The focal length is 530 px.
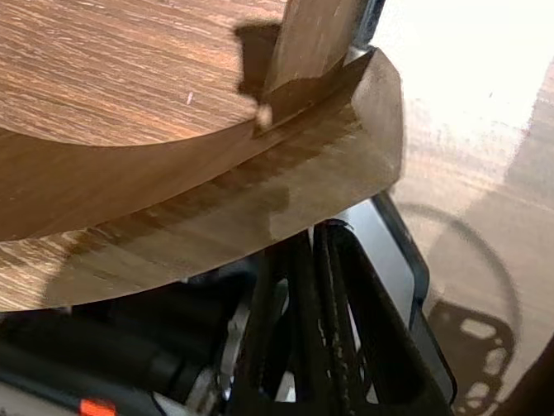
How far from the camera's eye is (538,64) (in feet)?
1.968

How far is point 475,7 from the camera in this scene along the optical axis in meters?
0.599

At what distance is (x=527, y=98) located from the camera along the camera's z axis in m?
0.612

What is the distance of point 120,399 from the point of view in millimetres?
299

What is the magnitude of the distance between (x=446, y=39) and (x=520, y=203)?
21.0 cm

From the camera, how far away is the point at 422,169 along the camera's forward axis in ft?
2.169

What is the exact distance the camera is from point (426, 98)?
2.090 feet

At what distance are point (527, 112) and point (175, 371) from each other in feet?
1.575

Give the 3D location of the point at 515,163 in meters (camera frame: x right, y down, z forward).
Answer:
(0.274, -0.050, 0.635)

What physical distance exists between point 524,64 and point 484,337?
1.133 feet

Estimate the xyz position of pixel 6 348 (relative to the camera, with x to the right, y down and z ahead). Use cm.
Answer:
(-18.2, 9.4, 34.1)

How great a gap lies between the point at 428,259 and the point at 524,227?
4.67 inches

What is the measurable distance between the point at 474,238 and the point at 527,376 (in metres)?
0.214

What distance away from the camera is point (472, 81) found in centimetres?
62.0

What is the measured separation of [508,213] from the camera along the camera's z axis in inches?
25.81

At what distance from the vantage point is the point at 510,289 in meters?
0.685

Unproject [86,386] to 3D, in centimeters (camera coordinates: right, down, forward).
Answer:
(-11.6, 10.8, 31.1)

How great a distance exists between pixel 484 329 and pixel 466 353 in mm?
44
